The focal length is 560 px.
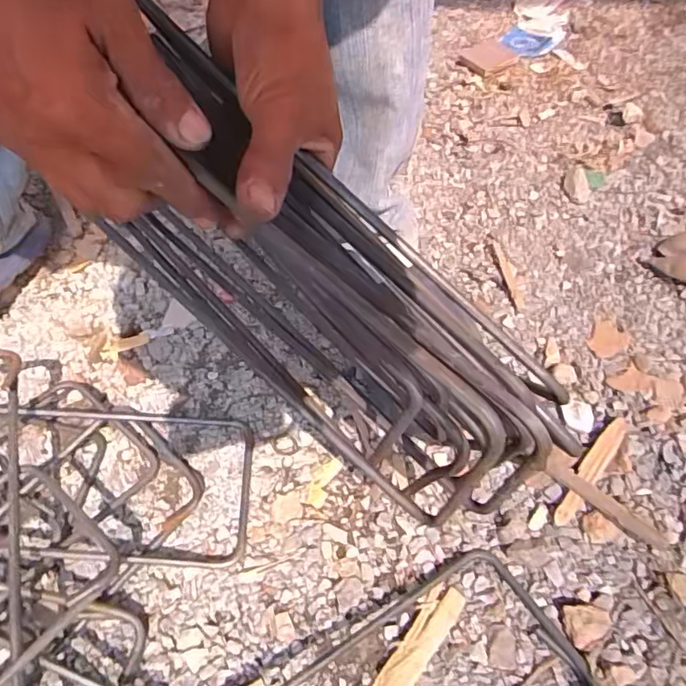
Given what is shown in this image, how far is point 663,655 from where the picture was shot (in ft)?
1.254

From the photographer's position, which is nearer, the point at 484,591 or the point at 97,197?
the point at 97,197

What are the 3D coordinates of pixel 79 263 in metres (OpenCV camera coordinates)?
(-0.302, -0.091, 0.644)

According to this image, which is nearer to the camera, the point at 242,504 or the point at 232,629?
the point at 232,629

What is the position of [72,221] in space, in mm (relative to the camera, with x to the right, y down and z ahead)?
(-323, -146, 673)

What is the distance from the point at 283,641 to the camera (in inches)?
16.29

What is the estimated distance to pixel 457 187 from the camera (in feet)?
2.155

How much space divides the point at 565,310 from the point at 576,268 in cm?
5.9

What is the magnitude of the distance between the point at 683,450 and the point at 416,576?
240mm

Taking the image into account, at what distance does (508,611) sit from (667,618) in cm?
10.9

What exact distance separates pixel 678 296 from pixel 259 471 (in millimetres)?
430

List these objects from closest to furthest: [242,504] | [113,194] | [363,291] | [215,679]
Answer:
[113,194], [363,291], [215,679], [242,504]

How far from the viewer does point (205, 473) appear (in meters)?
0.491

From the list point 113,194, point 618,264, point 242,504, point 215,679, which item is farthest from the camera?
point 618,264

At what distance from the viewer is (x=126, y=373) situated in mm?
555

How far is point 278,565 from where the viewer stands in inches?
17.46

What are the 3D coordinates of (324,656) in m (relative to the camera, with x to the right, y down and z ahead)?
(-0.013, 0.228, 0.409)

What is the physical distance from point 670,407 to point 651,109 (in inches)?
16.39

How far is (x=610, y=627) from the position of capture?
39.0cm

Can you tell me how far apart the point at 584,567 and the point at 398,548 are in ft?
0.455

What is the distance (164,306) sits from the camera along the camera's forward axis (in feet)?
1.977

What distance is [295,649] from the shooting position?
0.411 metres

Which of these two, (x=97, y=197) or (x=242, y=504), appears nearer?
(x=97, y=197)
